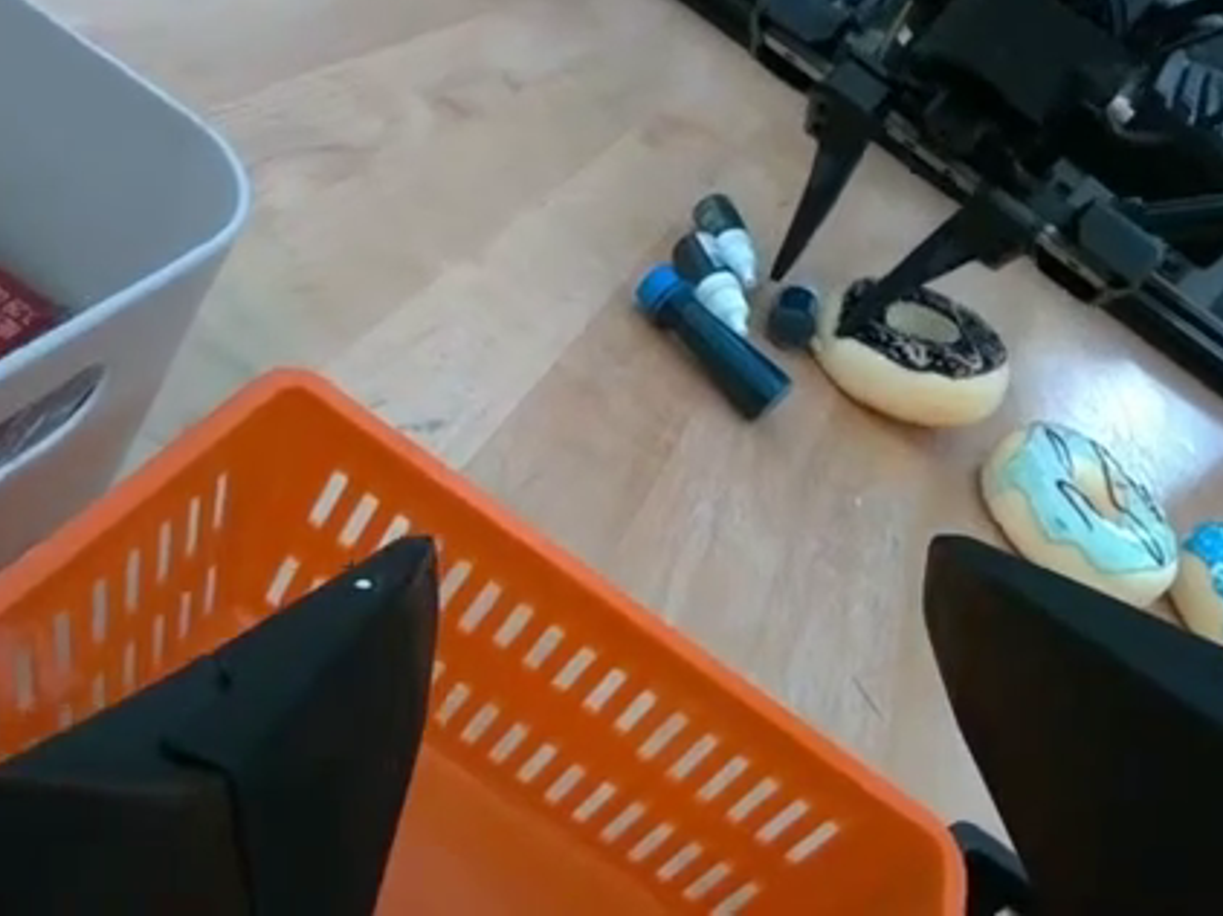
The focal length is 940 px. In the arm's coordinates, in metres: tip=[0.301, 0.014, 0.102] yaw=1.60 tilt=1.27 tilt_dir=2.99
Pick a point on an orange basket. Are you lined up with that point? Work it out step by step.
Orange basket: pixel (627, 789)
Where the gripper would land if lowered straight down: (356, 909)
Error right in the picture ≈ 0.044 m
Error up in the picture ≈ 0.023 m
Picture right, in the arm's axes = (cos(yaw), sin(yaw)) = (cos(1.60), sin(1.60)) = (-0.029, 1.000)
Picture up, in the arm's axes = (-sin(yaw), cos(yaw)) = (-1.000, -0.029)
Move = error right × picture right + error up × picture up = 0.044 × (-0.029, 1.000) + 0.023 × (-1.000, -0.029) = (-0.024, 0.043) m
Target = tip + move = (0.301, 0.014) + (-0.024, 0.043) = (0.277, 0.057) m
Distance to move = √((-0.024)² + 0.043²) = 0.049 m
Lined up (within 0.02 m)? 0.049 ≥ 0.02, so no
